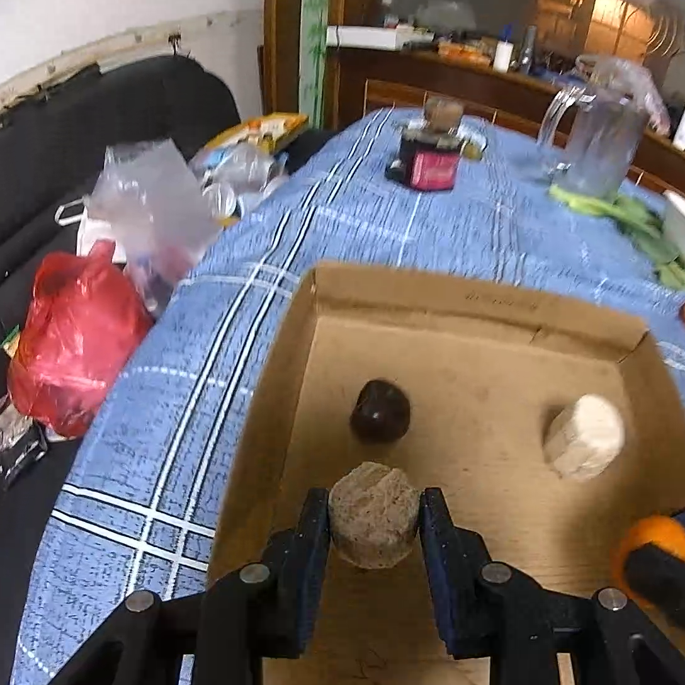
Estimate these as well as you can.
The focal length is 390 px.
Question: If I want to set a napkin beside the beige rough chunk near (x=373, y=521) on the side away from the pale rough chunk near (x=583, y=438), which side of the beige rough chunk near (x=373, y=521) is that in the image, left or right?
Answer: Left

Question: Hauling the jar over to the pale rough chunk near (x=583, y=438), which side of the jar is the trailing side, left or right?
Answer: Left

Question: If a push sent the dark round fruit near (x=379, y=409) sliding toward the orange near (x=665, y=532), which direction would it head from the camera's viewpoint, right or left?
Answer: Right

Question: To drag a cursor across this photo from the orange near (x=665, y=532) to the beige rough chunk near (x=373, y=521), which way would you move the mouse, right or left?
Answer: Left

